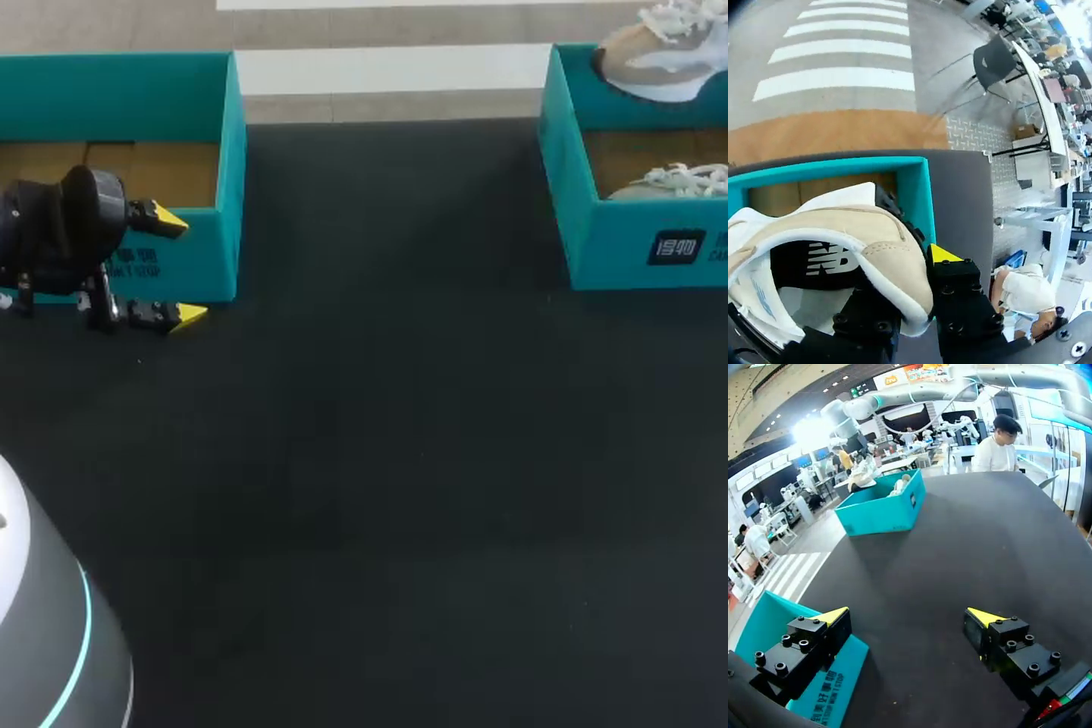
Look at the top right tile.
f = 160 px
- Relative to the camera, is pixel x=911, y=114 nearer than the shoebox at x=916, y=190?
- no
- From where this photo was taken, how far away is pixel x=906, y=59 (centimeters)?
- Estimated at 122.2 centimeters.
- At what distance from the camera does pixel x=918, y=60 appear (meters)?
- It's about 1.271 meters away.
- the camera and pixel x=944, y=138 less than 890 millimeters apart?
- no
